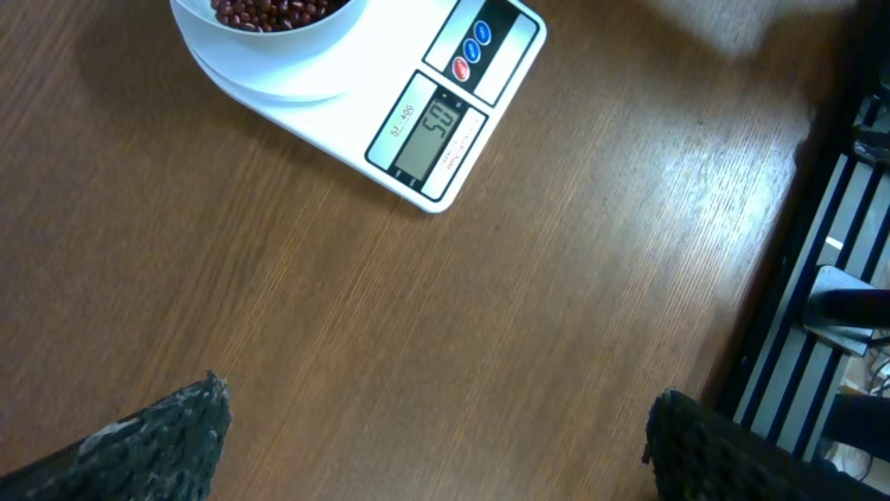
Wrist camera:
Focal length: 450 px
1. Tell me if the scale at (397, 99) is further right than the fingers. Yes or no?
no
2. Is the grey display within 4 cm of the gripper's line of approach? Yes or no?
yes
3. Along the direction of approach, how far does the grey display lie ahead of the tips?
22.5 cm
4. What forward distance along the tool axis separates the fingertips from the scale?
22.6 cm
